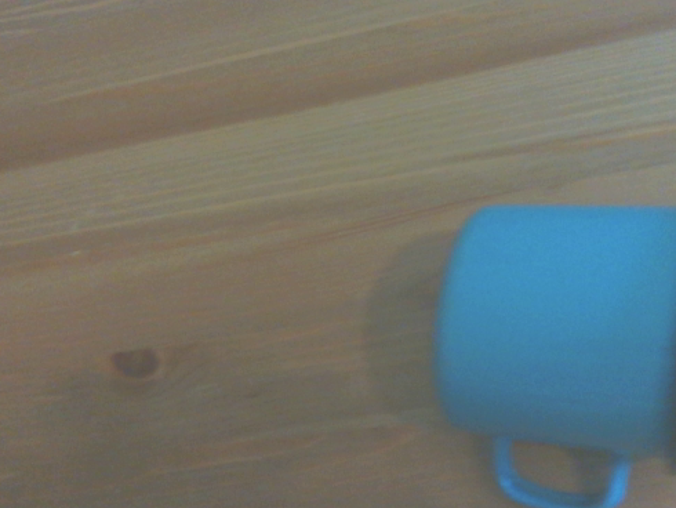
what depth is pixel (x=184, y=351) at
Maybe 15 in.
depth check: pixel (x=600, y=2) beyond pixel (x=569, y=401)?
Yes.
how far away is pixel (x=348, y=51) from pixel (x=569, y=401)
About 8 in, straight-line.
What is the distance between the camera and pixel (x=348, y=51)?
The depth is 16 in.
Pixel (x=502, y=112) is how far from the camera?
Estimated at 14 in.
